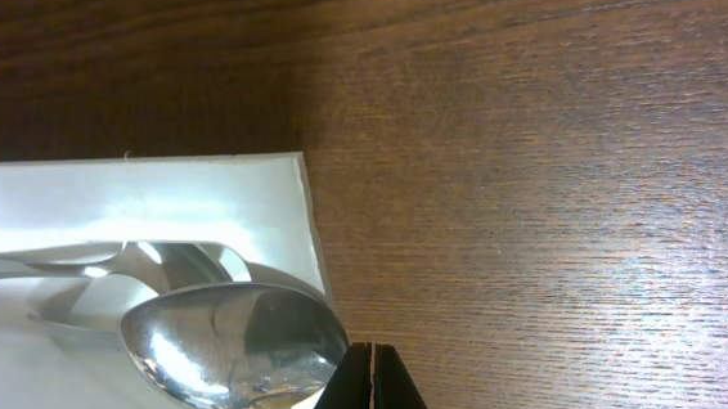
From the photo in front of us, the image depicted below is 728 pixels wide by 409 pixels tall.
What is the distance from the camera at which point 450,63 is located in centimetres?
11.0

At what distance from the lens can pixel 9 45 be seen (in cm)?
14.0

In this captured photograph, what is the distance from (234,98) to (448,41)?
66mm

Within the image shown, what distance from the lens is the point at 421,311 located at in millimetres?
148

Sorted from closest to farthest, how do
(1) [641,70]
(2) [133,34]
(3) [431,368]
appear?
1. (1) [641,70]
2. (2) [133,34]
3. (3) [431,368]

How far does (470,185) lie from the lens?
0.123 m

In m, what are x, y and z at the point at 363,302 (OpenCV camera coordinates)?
(0.000, 0.036, 0.153)

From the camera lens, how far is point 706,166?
0.106 m

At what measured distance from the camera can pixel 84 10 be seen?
0.128m

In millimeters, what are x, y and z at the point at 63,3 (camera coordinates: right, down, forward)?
(-92, -62, 129)

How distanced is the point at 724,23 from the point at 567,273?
0.074 m

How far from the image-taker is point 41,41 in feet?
0.448

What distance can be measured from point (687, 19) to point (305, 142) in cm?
10.1

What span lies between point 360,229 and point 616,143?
0.078 m

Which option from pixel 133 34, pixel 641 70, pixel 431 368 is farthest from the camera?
pixel 431 368

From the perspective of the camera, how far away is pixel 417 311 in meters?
0.149

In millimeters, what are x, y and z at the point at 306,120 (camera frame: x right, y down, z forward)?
(-17, -25, 126)

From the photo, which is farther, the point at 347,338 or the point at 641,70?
the point at 347,338

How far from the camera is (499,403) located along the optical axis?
159 mm

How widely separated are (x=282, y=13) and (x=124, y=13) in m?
0.051

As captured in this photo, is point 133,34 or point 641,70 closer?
point 641,70

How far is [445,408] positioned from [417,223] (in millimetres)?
86

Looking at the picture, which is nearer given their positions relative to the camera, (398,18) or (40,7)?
(398,18)
